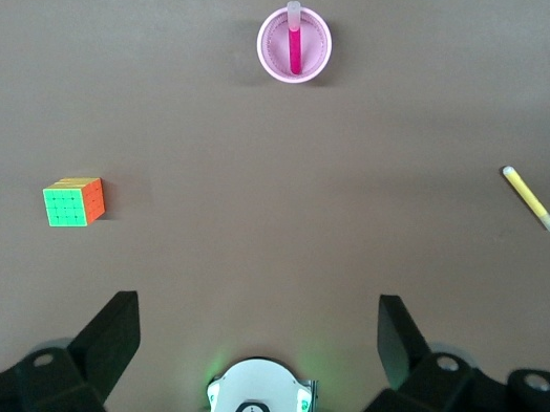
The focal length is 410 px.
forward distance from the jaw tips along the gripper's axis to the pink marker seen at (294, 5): 0.32 meters
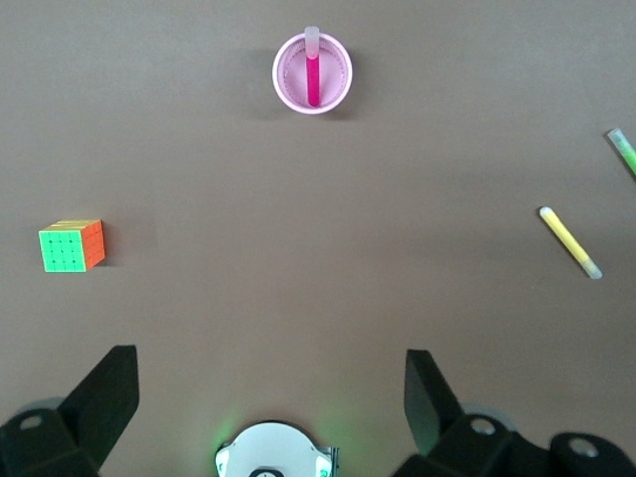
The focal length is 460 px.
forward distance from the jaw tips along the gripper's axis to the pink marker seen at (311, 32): 0.34 meters
